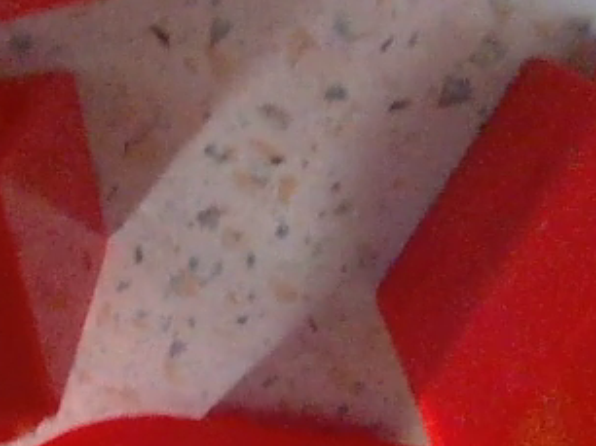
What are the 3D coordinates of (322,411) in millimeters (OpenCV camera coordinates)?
(3, 23, 92)

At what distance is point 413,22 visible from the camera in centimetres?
7.6

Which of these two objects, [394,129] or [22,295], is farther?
[394,129]

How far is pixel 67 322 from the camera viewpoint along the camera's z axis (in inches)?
2.31

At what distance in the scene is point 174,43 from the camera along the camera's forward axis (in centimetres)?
7.5

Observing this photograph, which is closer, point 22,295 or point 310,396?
point 22,295

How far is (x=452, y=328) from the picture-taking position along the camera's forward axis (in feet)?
0.22

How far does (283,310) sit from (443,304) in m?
0.02

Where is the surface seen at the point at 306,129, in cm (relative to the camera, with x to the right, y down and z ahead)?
(0.1, -0.9, 7.9)

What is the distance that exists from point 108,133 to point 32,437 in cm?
4.1

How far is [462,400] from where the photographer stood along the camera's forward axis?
0.201ft

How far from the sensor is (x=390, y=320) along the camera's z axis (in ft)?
0.26

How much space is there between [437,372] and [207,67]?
3.6 centimetres

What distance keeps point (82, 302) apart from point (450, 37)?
0.139 ft

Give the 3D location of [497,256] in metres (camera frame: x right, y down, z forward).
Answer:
(0.016, 0.003, 0.065)

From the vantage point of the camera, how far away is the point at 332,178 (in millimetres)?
81

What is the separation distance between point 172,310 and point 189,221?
0.01 m

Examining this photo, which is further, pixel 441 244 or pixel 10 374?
pixel 441 244

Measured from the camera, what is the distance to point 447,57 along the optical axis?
78 millimetres

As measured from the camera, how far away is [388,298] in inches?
3.25
